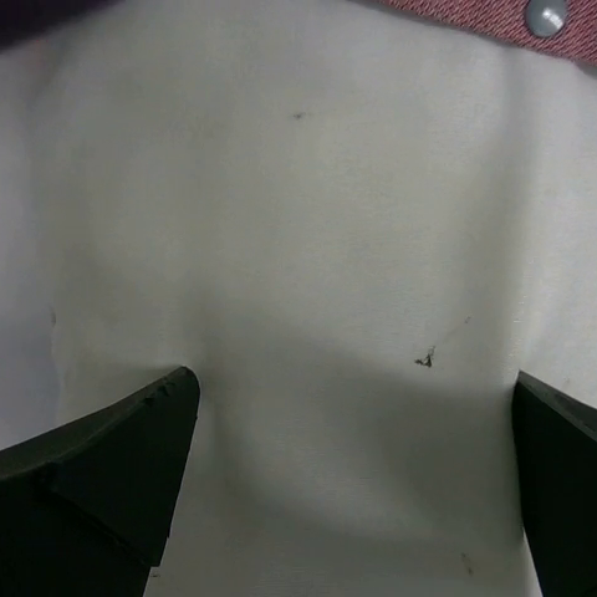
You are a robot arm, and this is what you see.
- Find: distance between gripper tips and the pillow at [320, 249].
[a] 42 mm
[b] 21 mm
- a
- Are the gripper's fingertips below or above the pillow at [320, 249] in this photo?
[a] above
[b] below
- b
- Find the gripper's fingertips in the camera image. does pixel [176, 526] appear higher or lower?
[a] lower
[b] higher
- a
